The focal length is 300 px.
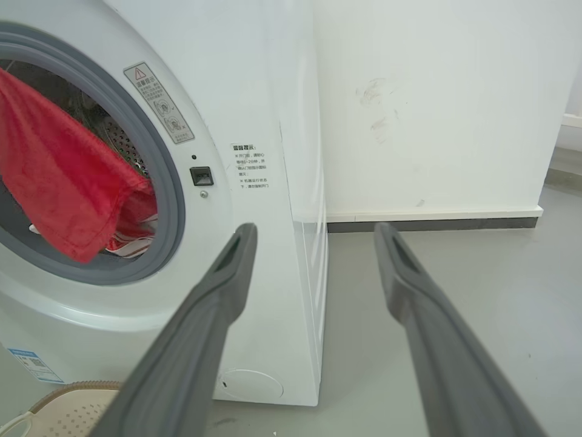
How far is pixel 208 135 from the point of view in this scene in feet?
1.038

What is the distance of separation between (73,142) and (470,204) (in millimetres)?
1002

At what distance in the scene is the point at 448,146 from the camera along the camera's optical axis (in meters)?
0.840

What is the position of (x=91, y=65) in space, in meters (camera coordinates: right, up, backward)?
(-0.197, 0.151, -0.299)

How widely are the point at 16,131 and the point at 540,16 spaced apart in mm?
1012

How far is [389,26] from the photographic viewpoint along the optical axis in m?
0.720

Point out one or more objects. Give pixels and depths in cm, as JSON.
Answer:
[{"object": "white wall", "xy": [439, 91], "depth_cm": 77.2}]

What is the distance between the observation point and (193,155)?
33.4cm

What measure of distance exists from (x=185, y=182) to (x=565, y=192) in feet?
4.693

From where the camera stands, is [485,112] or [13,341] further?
[485,112]

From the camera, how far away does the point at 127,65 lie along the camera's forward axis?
29.4 centimetres

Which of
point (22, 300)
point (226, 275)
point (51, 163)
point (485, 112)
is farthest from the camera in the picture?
point (485, 112)

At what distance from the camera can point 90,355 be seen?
0.559 meters

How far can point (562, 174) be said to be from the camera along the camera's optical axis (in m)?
1.143

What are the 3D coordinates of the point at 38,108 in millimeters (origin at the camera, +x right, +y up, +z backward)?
(-252, 109, -303)

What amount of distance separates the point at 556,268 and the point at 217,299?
1.053 metres

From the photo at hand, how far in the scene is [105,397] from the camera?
0.505 metres

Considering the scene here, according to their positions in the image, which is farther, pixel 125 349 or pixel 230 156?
pixel 125 349
